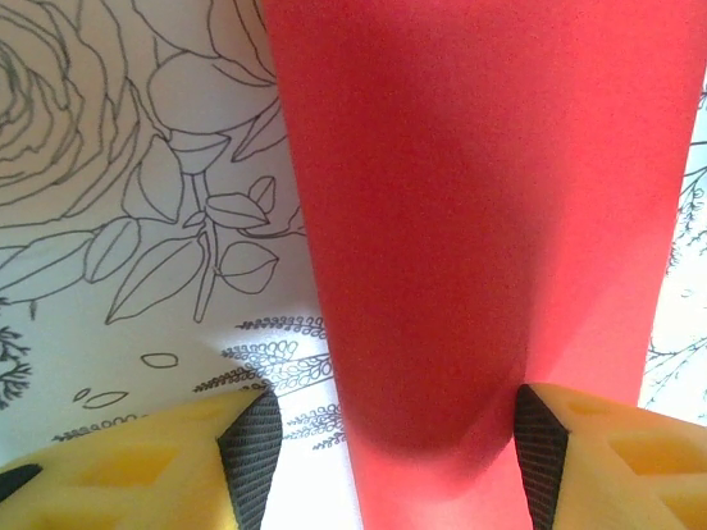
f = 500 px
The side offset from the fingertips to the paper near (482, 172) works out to 1.4 cm right.
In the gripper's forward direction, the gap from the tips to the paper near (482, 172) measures 0.9 cm.
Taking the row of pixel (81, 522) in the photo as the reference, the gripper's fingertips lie above it.
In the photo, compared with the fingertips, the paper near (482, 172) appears higher.
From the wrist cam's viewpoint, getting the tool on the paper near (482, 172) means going up.
